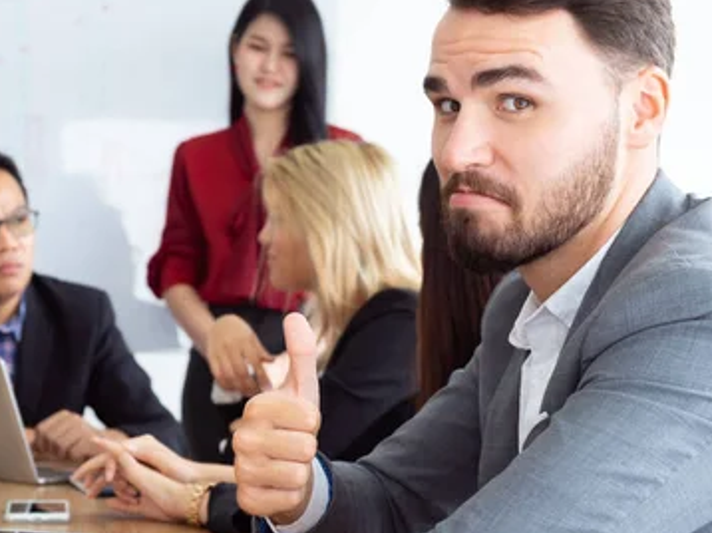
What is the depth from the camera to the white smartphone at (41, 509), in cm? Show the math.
Opposite edges: (4, 510), (70, 510)
Real span across the line of sight ≈ 9.5 cm
Apparent span = 70 - 4 = 66 px
Focal length ≈ 1540 px
Distance from the camera = focal length × real span / apparent span = 1540 × 9.5 / 66 = 221.7 cm
